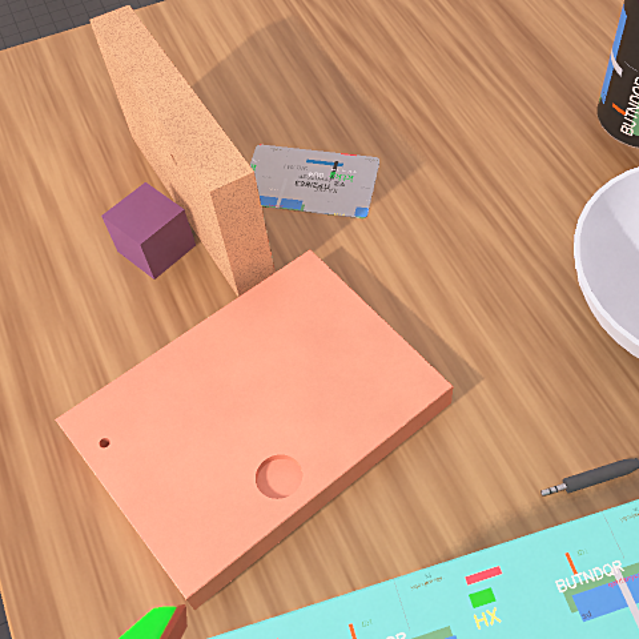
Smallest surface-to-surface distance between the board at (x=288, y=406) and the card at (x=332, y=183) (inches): 1.7
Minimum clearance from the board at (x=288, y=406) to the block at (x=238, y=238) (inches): 0.3
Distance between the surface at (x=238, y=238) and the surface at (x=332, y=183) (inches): 4.4
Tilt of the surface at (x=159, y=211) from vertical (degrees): 90
